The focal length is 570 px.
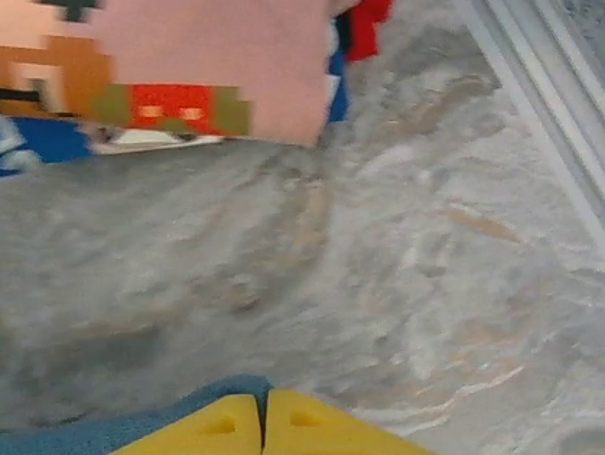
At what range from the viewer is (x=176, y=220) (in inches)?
15.24

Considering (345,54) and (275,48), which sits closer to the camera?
(275,48)

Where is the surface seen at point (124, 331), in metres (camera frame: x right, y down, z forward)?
(-0.124, 0.072, 0.386)

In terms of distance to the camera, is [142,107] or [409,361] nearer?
[142,107]

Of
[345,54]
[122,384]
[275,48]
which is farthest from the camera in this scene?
[122,384]

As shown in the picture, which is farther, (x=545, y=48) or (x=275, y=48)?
(x=545, y=48)

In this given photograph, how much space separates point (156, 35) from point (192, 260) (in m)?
0.167

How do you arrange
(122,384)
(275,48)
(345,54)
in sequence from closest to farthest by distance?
(275,48)
(345,54)
(122,384)

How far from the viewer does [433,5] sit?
378mm

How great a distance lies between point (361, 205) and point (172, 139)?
130 millimetres

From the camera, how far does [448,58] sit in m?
0.374

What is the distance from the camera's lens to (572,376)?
1.164ft

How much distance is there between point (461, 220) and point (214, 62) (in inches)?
7.41

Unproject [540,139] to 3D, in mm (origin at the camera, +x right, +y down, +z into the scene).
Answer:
(149, -56, 365)

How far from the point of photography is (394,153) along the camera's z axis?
14.73 inches

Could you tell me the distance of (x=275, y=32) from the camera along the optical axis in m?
0.276

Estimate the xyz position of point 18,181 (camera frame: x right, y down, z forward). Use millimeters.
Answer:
(-212, -34, 402)

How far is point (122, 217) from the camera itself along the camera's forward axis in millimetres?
392

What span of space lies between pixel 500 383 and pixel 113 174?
292 millimetres

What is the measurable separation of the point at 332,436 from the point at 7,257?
1.283 feet

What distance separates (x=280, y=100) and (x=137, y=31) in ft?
0.254

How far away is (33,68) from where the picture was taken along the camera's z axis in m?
0.262

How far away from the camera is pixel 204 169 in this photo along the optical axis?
1.270 feet
